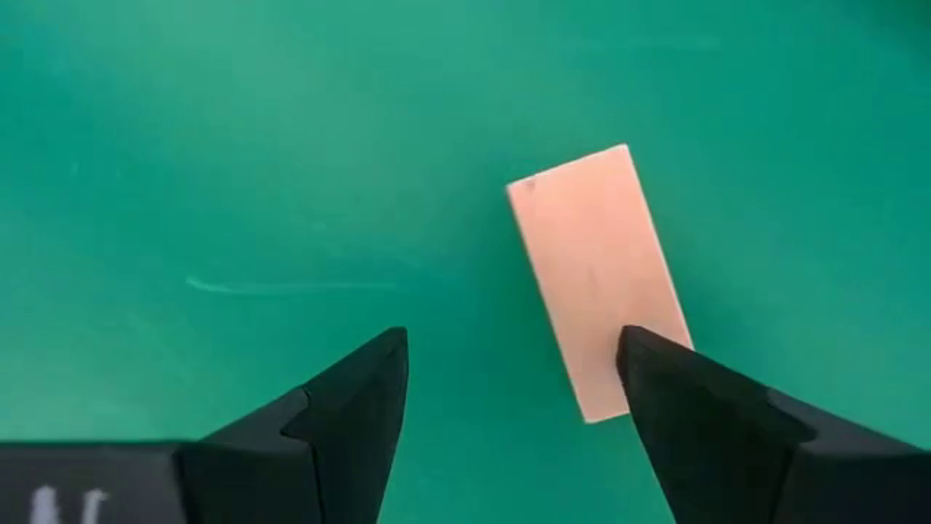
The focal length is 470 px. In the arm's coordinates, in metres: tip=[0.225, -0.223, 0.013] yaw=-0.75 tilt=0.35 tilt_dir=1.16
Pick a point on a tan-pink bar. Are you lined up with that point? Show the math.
Tan-pink bar: at (597, 277)
Going straight down, the gripper lands at: (515, 328)
Offset right in the image ≈ 0.021 m
Offset up in the image ≈ 0.016 m
Image right, in the arm's axes = (cos(yaw), sin(yaw)) = (cos(-0.75), sin(-0.75)) = (0.732, -0.682)
Image up, in the arm's axes = (-sin(yaw), cos(yaw)) = (0.682, 0.732)
Move = offset right × image right + offset up × image up = 0.021 × (0.732, -0.682) + 0.016 × (0.682, 0.732) = (0.026, -0.003) m
New position = tip + move = (0.225, -0.223) + (0.026, -0.003) = (0.251, -0.226) m
Length of the move = √(0.026² + (-0.003)²) = 0.026 m
Lined up (within 0.02 m)? 0.026 ≥ 0.02, so no
